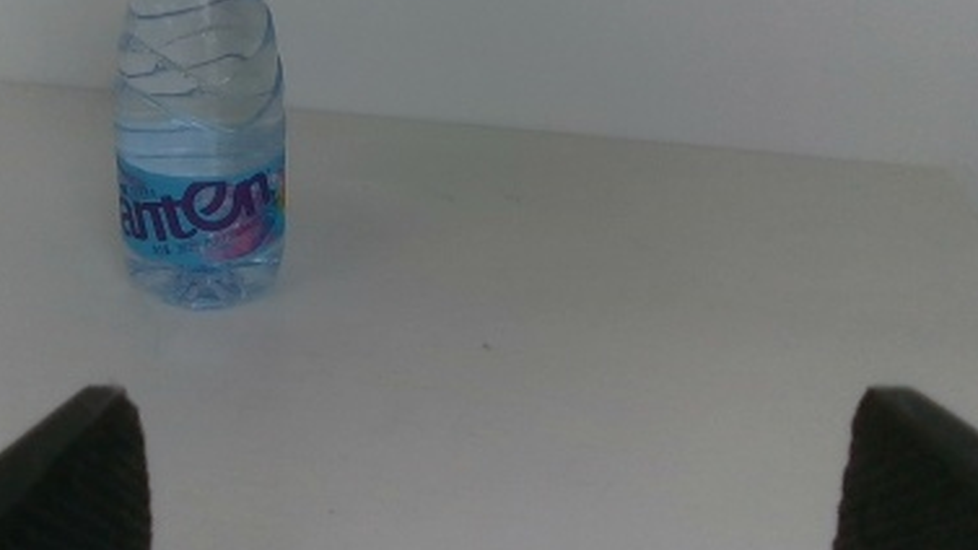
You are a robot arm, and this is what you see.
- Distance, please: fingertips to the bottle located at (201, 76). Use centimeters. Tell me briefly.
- The gap between the jaw tips and the bottle located at (201, 76) is about 34.3 cm.
